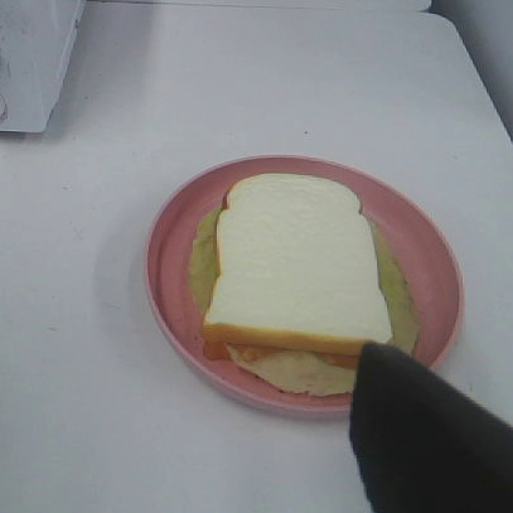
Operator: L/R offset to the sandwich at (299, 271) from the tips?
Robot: Right: 8.4 centimeters.
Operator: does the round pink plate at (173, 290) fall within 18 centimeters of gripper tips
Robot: Nope.
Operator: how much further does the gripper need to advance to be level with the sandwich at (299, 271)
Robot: 25.1 centimeters.
